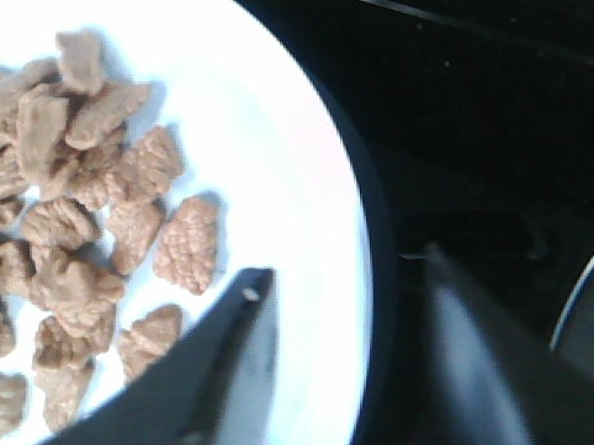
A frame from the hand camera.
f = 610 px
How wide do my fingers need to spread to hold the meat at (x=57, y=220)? 0.5 inches
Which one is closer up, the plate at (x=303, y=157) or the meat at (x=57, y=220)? the plate
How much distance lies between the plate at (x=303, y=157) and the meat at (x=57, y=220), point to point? 3.3 inches
